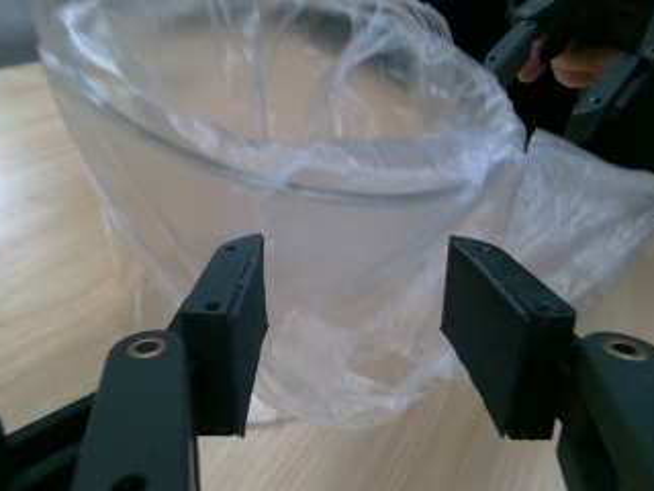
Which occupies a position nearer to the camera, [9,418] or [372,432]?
[9,418]

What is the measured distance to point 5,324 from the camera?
226 millimetres

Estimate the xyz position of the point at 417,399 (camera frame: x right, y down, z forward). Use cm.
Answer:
(5.2, 8.9, 25.8)

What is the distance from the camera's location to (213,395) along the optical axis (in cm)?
7.4

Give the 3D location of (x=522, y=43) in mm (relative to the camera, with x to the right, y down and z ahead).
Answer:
(100, -103, 228)

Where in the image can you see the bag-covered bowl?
(293, 154)

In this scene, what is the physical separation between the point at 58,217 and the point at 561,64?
1.091 ft

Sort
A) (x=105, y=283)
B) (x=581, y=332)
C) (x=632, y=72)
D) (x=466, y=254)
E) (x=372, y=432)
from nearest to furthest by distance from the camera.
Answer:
(x=466, y=254) < (x=632, y=72) < (x=372, y=432) < (x=105, y=283) < (x=581, y=332)

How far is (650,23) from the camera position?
20.7 cm

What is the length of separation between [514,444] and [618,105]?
186 millimetres

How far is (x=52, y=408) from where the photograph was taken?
20.4cm

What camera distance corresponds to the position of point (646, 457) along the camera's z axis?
0.049 meters

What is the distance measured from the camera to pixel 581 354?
68mm

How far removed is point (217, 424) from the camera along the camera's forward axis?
7.6 cm

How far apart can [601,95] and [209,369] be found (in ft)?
0.655

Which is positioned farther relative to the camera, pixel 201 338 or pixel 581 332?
pixel 581 332

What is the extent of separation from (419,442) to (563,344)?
191mm

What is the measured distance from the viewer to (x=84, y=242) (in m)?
0.278
